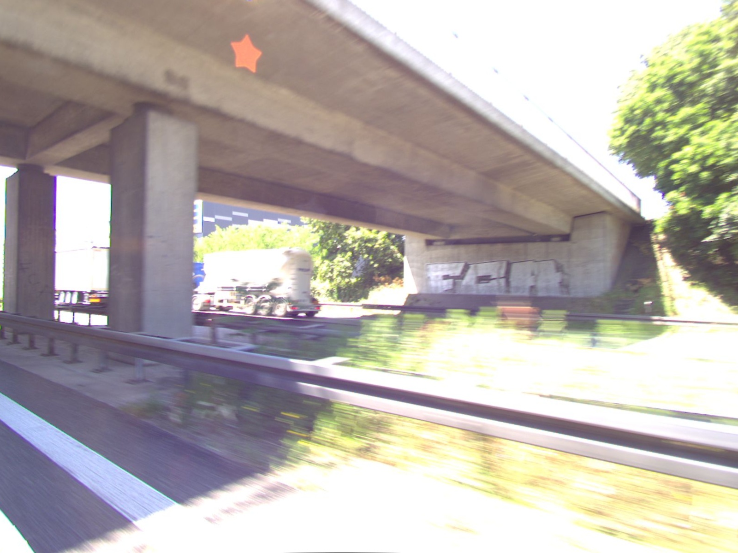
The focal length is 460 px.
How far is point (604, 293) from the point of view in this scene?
86.1 ft

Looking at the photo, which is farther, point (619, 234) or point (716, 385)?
point (619, 234)

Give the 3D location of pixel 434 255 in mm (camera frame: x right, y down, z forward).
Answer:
(4627, -1440, 32979)

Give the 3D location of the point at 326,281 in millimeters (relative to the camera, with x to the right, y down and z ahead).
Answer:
(-2202, 265, 23428)

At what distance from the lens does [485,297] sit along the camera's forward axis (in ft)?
96.0

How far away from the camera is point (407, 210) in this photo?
26002mm

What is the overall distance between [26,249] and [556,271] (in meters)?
25.8

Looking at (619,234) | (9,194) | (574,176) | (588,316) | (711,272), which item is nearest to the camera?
(9,194)

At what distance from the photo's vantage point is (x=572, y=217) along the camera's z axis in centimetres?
2730

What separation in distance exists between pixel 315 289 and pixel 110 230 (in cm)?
1482

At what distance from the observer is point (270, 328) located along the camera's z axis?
25.9 feet

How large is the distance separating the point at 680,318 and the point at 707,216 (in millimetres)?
4720

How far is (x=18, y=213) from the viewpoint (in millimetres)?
12741

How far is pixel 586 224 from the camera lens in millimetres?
26878

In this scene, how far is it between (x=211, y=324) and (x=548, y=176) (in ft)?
48.9

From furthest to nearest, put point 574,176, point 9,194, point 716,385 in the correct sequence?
1. point 574,176
2. point 9,194
3. point 716,385

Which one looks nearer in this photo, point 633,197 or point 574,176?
point 574,176

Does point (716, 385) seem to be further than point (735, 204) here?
No

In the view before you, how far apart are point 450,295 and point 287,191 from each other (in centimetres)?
1557

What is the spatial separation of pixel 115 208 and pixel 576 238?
82.3 ft

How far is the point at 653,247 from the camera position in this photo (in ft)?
95.0

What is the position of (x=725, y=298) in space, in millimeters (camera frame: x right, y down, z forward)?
(17554, 1070, 23679)

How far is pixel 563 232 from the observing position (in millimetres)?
26737
